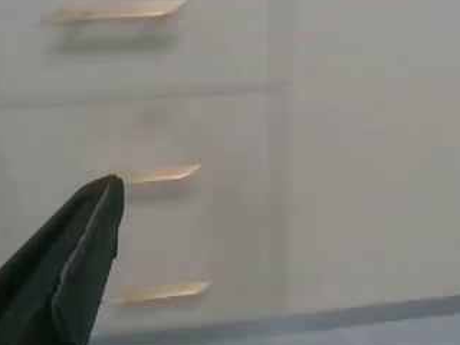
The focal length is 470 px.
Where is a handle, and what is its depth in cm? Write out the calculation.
Location: (157, 9)
Edge pixels: (49, 16), (179, 7)
Apparent span = sqrt((179 - 49)^2 + (16 - 7)^2) = 130 px
Real span ≈ 15.9 cm
Depth = focal length * real span / apparent span = 470 * 15.9 / 130 = 57.5 cm
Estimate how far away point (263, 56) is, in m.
0.653
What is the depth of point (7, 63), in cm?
59.2
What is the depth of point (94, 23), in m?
0.587
